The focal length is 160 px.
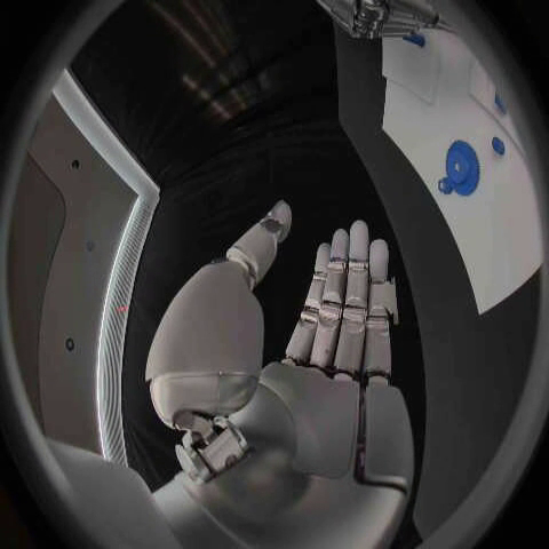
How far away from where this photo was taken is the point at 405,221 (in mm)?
280

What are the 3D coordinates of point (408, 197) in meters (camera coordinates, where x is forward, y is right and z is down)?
(0.246, 0.287, -0.135)

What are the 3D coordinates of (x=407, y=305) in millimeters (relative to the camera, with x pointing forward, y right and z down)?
(295, 319, 60)

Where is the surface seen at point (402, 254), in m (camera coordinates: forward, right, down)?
(0.317, 0.319, -0.042)

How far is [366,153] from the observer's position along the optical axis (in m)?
0.401

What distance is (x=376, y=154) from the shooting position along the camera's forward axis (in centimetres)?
34.0

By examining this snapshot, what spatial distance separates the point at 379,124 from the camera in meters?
0.272

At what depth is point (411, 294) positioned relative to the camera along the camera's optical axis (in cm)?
28.6

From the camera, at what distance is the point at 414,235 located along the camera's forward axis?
252 millimetres

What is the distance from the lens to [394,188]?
299 mm

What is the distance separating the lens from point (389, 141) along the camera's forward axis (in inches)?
10.16

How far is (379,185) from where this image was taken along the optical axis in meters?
0.375
